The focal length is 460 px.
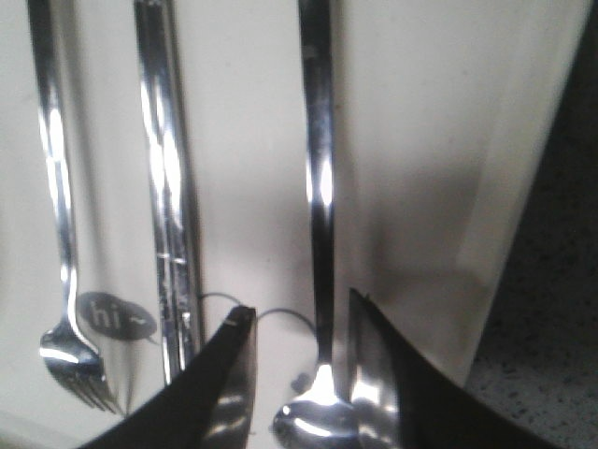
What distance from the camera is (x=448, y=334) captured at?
12.9cm

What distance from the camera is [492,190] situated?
4.43 inches

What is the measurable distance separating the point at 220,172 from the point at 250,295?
40 millimetres

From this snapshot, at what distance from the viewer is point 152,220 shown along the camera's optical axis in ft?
0.473

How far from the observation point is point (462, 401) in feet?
0.236

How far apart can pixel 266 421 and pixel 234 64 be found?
118 millimetres

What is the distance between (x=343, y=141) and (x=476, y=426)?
0.243 feet

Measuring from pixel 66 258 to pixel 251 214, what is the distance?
0.070m

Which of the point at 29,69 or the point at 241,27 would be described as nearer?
the point at 241,27

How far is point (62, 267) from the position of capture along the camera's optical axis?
159 millimetres

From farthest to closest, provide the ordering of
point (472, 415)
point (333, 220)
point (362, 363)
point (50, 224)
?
point (50, 224)
point (333, 220)
point (362, 363)
point (472, 415)

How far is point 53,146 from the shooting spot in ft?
0.472

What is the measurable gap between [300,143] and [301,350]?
6.6 centimetres

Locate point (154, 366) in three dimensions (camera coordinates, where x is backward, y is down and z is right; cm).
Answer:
(-16.6, 5.5, -5.1)

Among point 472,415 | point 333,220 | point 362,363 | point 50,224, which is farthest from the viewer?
point 50,224

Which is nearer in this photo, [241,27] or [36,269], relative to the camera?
[241,27]

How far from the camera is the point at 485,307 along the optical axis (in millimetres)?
125

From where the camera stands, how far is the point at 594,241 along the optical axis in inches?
4.42

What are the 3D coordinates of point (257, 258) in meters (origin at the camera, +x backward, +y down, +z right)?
(-0.139, 0.014, -0.012)

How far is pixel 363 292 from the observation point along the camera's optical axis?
132 mm

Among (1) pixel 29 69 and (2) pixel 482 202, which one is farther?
(1) pixel 29 69

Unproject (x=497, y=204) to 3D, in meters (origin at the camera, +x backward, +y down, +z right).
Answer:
(-0.114, -0.002, 0.049)
